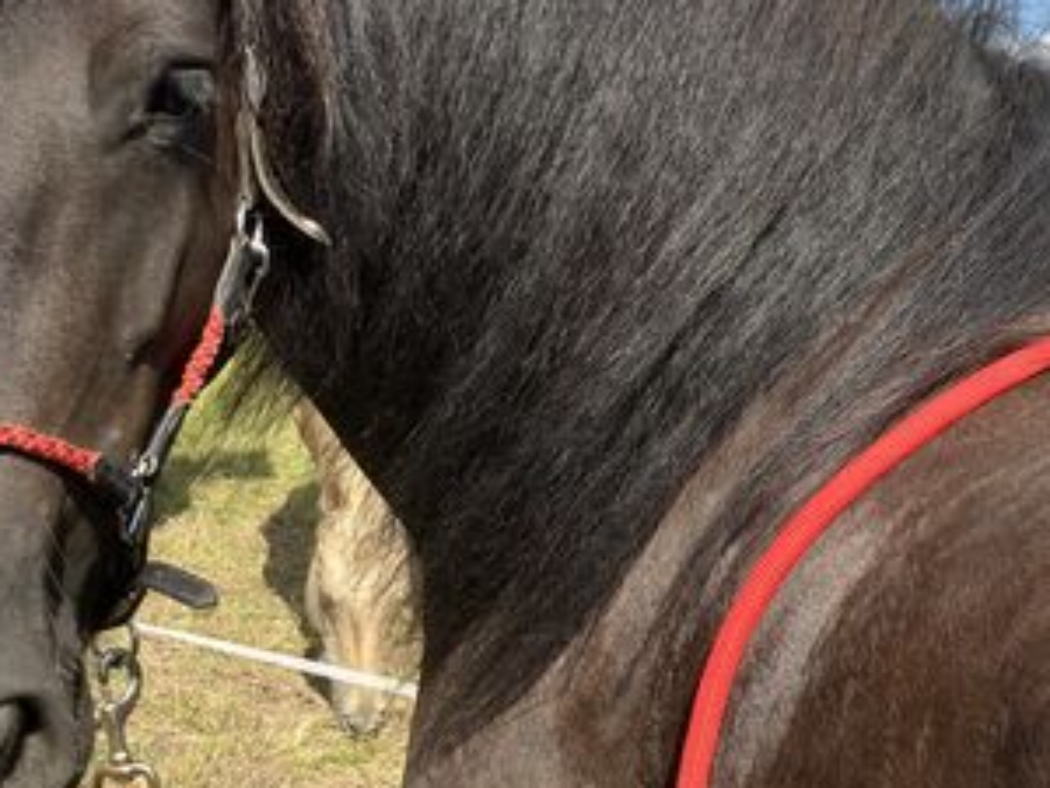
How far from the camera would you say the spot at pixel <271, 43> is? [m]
1.639 m or so.

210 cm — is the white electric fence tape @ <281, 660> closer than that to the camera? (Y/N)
N

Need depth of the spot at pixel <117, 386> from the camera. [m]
It's about 1.576 m away.

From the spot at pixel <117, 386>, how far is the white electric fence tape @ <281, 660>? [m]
About 2.431 m, straight-line.

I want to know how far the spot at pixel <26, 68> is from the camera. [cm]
I'd say 153.1 cm.

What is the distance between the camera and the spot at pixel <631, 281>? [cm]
Roughly 165.4 cm from the viewpoint.

